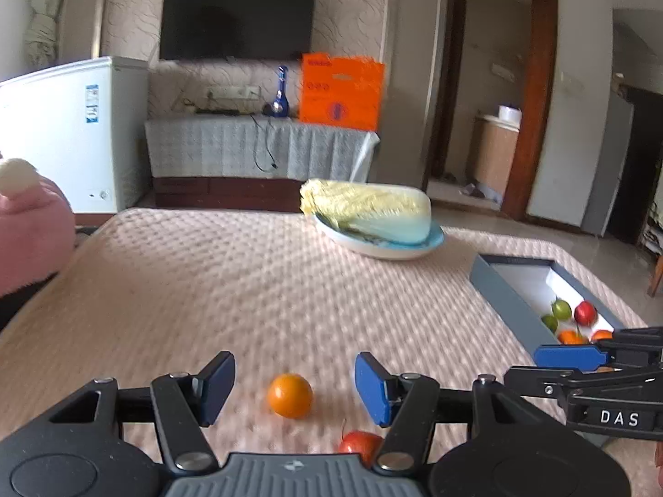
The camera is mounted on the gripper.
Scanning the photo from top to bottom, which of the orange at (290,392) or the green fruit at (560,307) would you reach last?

The orange

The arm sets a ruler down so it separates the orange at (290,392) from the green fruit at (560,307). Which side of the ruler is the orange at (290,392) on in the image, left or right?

Left

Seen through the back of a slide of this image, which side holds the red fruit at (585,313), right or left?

Left

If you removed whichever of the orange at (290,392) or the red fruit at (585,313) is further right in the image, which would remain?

The orange

